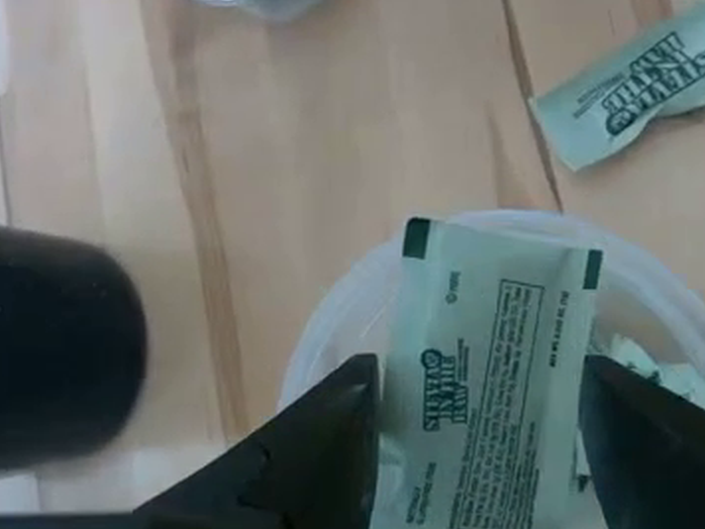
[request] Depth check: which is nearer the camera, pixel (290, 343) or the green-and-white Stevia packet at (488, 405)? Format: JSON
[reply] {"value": "green-and-white Stevia packet at (488, 405)"}
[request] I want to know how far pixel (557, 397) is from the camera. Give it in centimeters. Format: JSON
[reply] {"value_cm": 9.3}
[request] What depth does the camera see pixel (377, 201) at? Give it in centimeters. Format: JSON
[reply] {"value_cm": 20.9}
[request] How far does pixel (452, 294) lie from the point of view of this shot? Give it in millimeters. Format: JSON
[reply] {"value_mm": 93}
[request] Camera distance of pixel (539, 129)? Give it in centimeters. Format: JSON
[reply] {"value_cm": 18.7}
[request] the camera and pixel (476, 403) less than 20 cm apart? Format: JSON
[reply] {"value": true}
